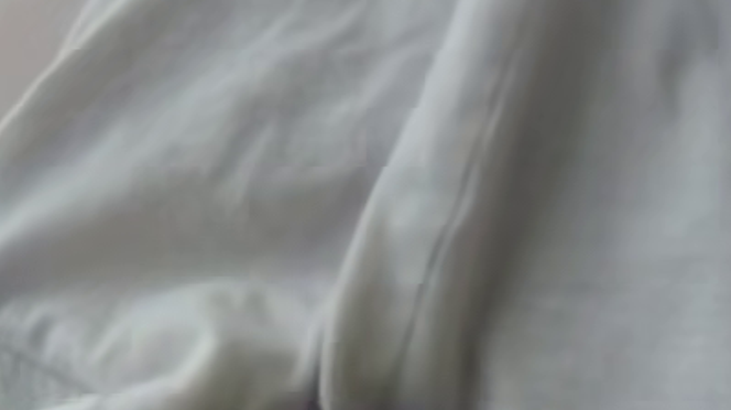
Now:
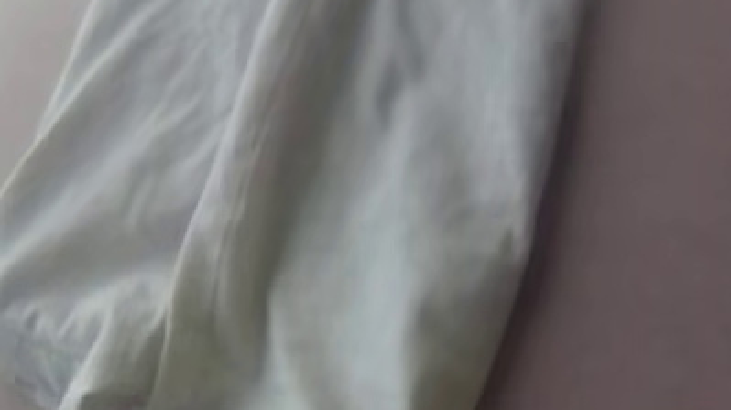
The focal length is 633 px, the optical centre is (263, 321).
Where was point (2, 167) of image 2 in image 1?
[5, 90]
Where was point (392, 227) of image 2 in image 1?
[708, 276]
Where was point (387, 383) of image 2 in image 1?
out of view
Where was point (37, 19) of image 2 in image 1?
out of view
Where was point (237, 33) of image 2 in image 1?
out of view
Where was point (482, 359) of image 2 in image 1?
out of view
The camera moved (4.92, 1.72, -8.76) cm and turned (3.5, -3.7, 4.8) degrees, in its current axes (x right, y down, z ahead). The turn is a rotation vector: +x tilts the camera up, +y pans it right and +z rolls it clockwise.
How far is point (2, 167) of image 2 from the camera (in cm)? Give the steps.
Match in image 1: (5, 90)
Lens distortion: too large to triangulate
Depth by eye ≈ 29.2 cm
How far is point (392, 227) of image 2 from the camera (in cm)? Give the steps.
Match in image 1: (708, 276)
Lens distortion: too large to triangulate
Depth by eye ≈ 17.7 cm
